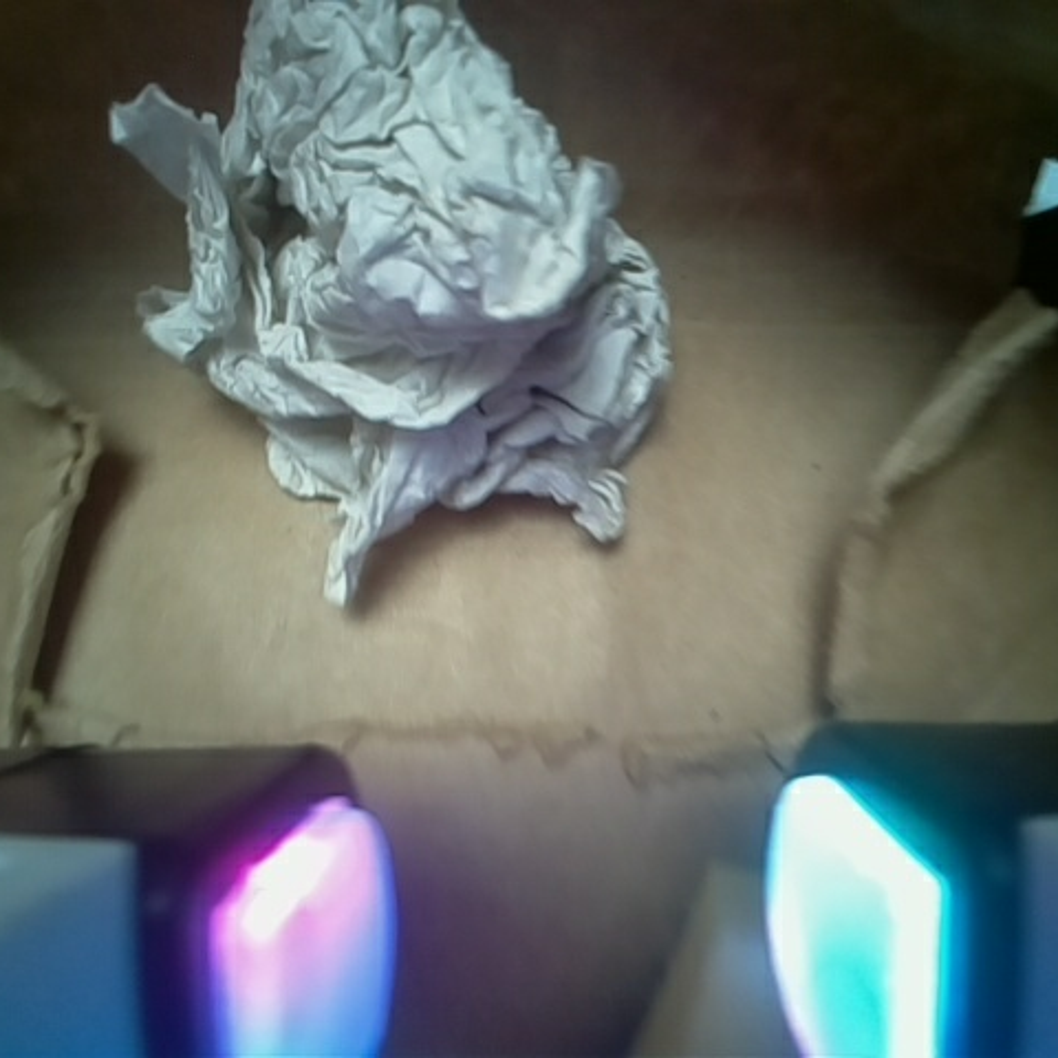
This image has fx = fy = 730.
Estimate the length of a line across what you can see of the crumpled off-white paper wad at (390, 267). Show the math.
True size ~ 6.1 cm
Opposite edges: (243, 54), (551, 500)
Apparent size = sqrt((551 - 243)**2 + (500 - 54)**2) = 542 px
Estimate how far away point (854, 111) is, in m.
0.104
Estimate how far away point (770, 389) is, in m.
0.111
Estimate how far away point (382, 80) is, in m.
0.067
